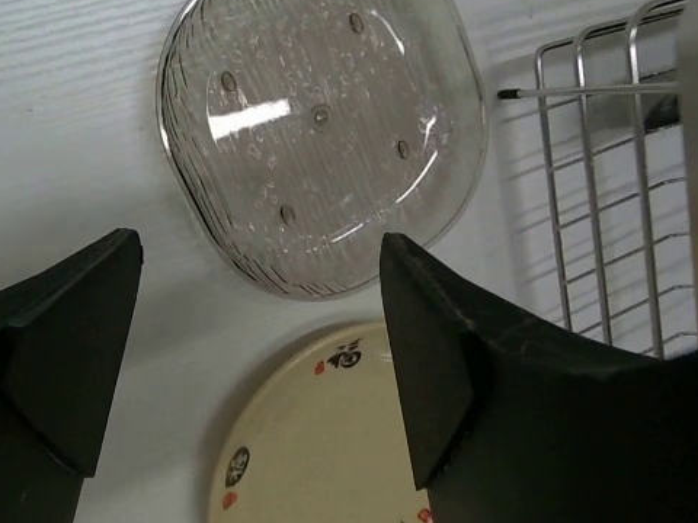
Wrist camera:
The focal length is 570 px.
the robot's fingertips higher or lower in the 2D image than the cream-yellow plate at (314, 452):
higher
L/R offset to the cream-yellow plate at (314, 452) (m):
right: 0.02
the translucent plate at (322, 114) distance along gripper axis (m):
0.10
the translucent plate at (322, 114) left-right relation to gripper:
right
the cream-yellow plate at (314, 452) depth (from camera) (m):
0.27
